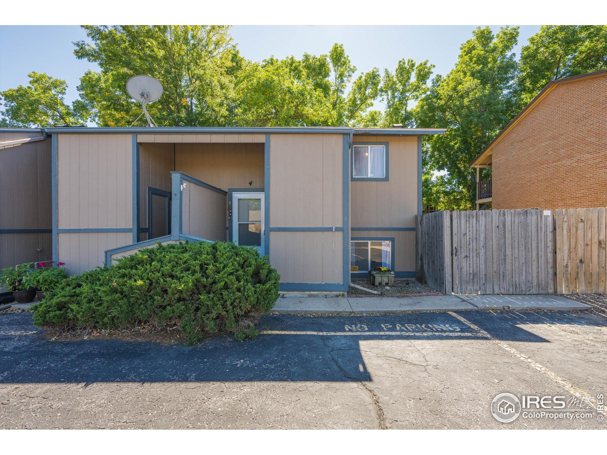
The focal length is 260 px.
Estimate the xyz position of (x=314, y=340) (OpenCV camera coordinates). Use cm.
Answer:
(17, 168, 385)

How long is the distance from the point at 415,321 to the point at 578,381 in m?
2.10

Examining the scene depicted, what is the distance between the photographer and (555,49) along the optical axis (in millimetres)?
17234

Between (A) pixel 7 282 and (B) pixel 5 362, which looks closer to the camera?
(B) pixel 5 362

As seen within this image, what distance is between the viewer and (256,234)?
7.31 metres

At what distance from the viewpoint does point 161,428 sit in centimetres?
214

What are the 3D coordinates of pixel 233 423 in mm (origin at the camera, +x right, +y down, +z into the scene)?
(-588, 1653, 2195)

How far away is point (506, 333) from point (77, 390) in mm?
5668

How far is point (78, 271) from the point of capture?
19.2ft

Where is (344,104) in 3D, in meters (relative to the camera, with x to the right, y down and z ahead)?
(3.35, -9.99, 21.08)

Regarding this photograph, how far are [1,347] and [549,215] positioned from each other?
1040cm

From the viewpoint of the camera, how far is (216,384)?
2764 millimetres

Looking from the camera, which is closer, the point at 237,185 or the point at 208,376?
the point at 208,376

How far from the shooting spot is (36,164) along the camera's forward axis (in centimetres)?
643

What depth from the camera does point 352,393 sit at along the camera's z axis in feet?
8.54

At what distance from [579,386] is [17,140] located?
35.2 feet

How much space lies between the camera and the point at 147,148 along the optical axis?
6.39m

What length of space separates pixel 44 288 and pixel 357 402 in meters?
6.46

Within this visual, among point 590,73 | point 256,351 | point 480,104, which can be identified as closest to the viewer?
point 256,351

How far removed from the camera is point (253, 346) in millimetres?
3652

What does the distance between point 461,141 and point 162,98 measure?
19833 mm

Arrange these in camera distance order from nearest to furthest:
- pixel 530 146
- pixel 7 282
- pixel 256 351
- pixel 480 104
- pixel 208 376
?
pixel 208 376 < pixel 256 351 < pixel 7 282 < pixel 530 146 < pixel 480 104
